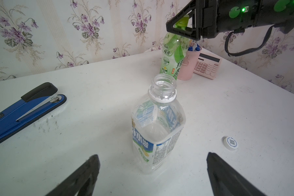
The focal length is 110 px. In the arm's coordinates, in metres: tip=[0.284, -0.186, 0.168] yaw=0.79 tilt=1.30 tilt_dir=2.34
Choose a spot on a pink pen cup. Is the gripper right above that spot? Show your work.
Pink pen cup: at (190, 68)
Going straight down, the gripper lands at: (146, 194)
Offset right in the image ~ 0.147 m
Offset up in the image ~ 0.345 m
Image right, in the arm's axes = (cos(yaw), sin(yaw)) = (cos(0.79), sin(0.79)) = (0.704, 0.710)
Image up, in the arm's axes = (-sin(yaw), cos(yaw)) = (-0.710, 0.704)
Move = offset right * image right + offset up * image up = 0.147 * (0.704, 0.710) + 0.345 * (-0.710, 0.704) = (-0.141, 0.347) m
Target = tip + move = (0.284, -0.186) + (-0.141, 0.347) = (0.143, 0.161) m
Distance to move = sqrt((-0.141)**2 + 0.347**2) = 0.375 m
Lined up (within 0.02 m)? 0.375 >= 0.02, so no
